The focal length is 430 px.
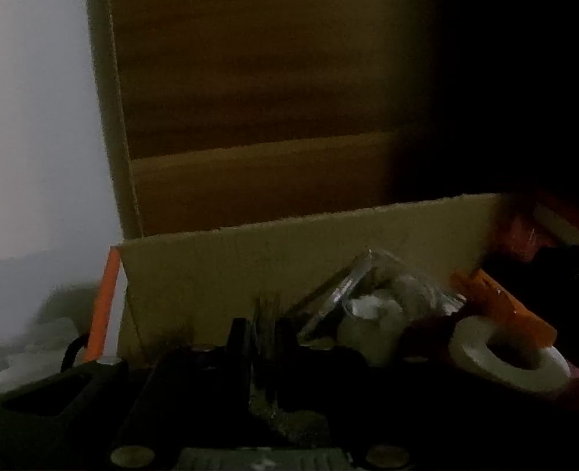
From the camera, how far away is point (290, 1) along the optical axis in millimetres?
286

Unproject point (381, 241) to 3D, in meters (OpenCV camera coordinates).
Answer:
(0.065, 0.004, 0.297)

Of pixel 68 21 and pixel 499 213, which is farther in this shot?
pixel 499 213

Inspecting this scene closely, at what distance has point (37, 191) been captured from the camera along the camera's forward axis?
307mm

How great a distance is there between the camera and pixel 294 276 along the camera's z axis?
0.286 m

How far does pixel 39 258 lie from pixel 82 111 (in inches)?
4.82

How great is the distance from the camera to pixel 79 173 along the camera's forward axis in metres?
0.313

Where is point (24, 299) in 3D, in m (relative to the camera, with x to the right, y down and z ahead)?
(-0.223, 0.055, 0.311)

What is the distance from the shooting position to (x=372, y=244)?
29.6 centimetres

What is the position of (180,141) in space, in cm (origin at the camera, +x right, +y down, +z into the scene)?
(-8.2, -7.1, 31.4)

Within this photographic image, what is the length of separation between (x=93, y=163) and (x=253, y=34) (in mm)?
160

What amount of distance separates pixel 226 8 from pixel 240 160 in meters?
0.119

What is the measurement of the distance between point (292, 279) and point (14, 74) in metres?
0.263

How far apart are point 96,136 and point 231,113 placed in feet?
0.353

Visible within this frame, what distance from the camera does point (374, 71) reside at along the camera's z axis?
12.85 inches

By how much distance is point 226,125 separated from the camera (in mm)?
316

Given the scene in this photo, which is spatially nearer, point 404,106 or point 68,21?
point 68,21

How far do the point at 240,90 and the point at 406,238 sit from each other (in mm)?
163

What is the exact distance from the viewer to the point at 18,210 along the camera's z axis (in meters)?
0.307

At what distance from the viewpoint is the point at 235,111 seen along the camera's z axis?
313mm

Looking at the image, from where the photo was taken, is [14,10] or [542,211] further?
[542,211]
